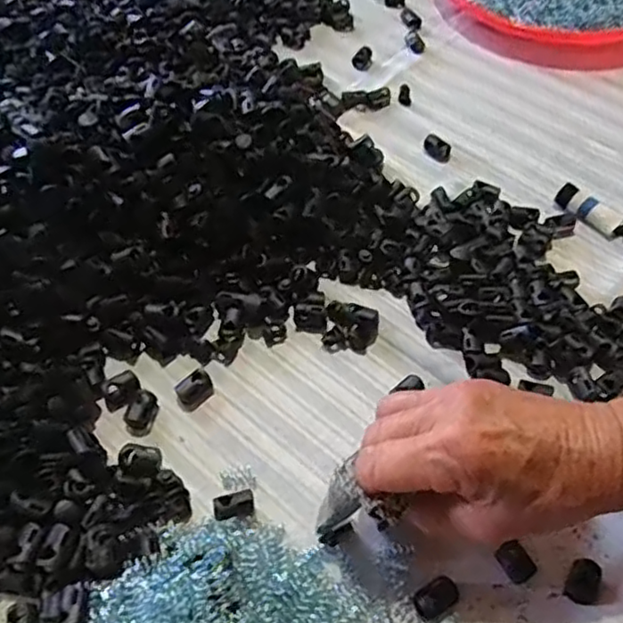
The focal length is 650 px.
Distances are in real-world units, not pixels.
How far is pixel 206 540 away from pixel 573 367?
0.22 m

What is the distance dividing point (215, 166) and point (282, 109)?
68mm

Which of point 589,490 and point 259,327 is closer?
point 589,490

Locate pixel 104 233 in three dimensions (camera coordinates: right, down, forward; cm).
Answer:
(-12.0, -4.5, 39.9)

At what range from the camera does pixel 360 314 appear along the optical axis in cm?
38.7

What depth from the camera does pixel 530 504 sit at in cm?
24.9

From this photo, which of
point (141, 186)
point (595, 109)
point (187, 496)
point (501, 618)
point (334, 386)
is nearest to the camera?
point (501, 618)

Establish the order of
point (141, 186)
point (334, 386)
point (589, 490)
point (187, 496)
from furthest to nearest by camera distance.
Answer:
point (141, 186)
point (334, 386)
point (187, 496)
point (589, 490)

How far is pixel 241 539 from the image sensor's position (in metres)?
0.31

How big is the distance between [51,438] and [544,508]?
0.24 meters

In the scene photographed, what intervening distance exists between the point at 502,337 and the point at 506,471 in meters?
0.14

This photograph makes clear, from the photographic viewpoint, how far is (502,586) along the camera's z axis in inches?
11.59

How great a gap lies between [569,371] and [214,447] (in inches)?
7.99

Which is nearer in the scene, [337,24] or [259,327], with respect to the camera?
[259,327]

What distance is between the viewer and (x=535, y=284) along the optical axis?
396mm

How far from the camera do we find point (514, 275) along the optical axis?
1.325 feet

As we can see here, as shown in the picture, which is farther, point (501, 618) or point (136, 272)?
point (136, 272)

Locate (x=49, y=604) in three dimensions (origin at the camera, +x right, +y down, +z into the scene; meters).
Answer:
(-0.116, 0.131, 0.289)

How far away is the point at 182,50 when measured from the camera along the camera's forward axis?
52.4 cm

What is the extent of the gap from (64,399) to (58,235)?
0.326 feet

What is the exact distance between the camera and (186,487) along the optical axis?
0.33 metres

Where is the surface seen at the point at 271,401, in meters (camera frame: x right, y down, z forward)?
(-0.022, 0.051, 0.366)

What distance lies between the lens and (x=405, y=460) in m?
0.26
